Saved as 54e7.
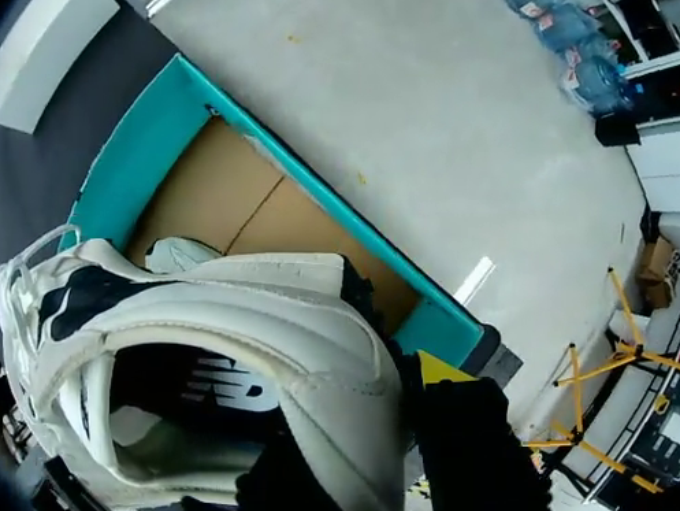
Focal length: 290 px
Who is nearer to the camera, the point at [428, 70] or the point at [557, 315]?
The point at [428, 70]
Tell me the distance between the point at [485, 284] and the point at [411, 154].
Roughly 28.1 inches
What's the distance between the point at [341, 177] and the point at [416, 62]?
Roughly 26.9 inches
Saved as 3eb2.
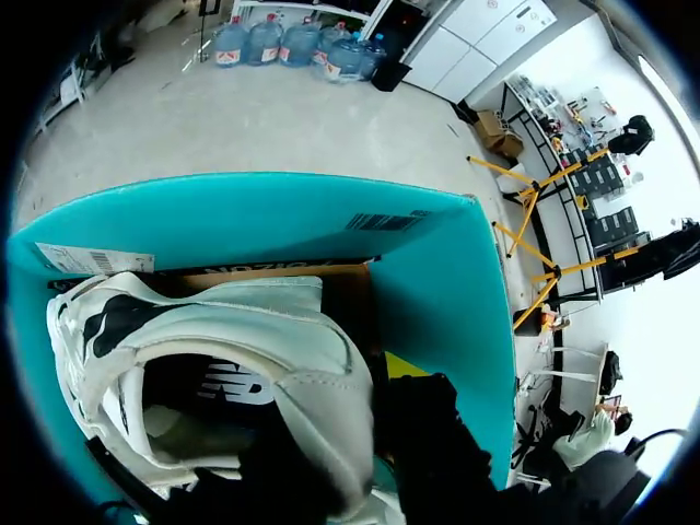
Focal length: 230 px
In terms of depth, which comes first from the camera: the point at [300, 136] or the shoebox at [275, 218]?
The shoebox at [275, 218]
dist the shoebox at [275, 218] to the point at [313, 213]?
Roughly 0.7 inches
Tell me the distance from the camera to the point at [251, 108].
Roughly 41.2 inches
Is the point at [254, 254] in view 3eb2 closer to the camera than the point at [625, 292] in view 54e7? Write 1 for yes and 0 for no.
1
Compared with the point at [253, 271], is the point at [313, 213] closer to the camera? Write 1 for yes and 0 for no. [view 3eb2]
1
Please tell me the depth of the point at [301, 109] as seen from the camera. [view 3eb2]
Roughly 46.8 inches
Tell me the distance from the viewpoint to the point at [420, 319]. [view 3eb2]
Roughly 6.6 inches
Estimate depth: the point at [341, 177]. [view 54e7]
Roughly 44.7 inches
